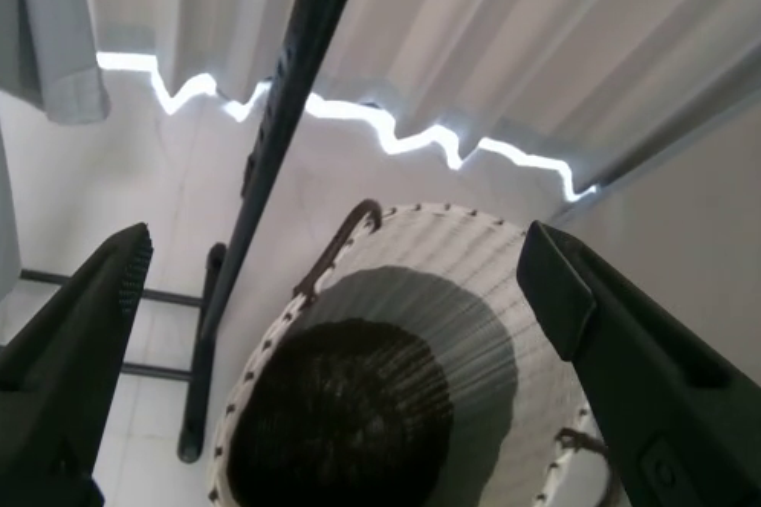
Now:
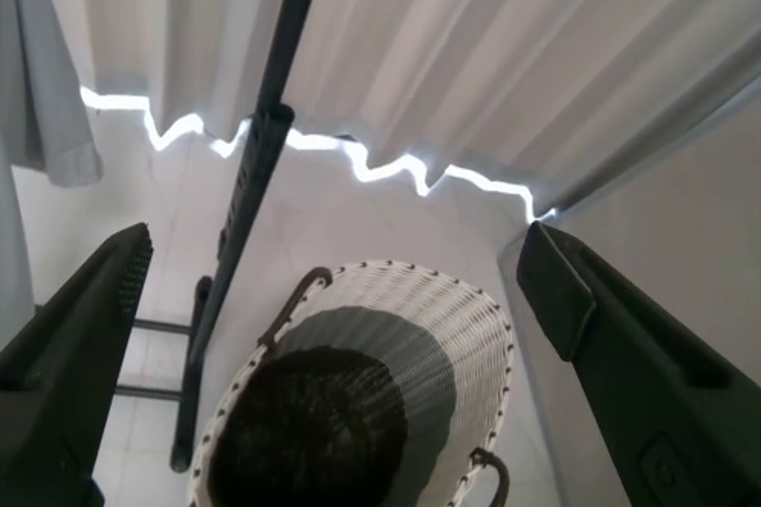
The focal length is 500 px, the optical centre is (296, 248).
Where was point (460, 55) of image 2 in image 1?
[505, 3]
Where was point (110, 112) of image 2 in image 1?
[114, 72]
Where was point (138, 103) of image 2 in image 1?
[145, 62]
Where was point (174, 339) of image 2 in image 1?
[183, 312]
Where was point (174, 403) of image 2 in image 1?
[183, 384]
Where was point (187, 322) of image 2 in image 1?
[198, 294]
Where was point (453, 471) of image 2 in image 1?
[532, 457]
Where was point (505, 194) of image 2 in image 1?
[541, 169]
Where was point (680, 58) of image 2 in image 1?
[751, 9]
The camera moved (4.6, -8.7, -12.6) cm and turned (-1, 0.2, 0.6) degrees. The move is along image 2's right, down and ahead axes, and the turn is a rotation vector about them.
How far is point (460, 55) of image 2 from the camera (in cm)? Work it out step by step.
Same point in image 1: (505, 3)
Lens distortion: small
With the camera's turn undone = (505, 3) rotated by (1, -0.2, -0.6) degrees = (502, -10)
Shift in y = -10 - 55 = -65 px
Pixels from centre = -10 - 248 = -258 px
Depth = (focal length * move down - pixels from centre * move ahead) / shift = (500 * (-8.7) - (-258) * (-12.6)) / (-65) = (-4350 - 3250.8) / (-65) = -7600.8 / (-65) = 116.9 cm
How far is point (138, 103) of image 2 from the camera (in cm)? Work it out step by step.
Same point in image 1: (145, 62)
Lens distortion: small
With the camera's turn undone = (145, 62) rotated by (1, -0.2, -0.6) degrees = (140, 53)
Shift in y = 53 - 103 = -50 px
Pixels from centre = 53 - 248 = -195 px
Depth = (focal length * move down - pixels from centre * move ahead) / shift = (500 * (-8.7) - (-195) * (-12.6)) / (-50) = (-4350 - 2457) / (-50) = -6807 / (-50) = 136.1 cm
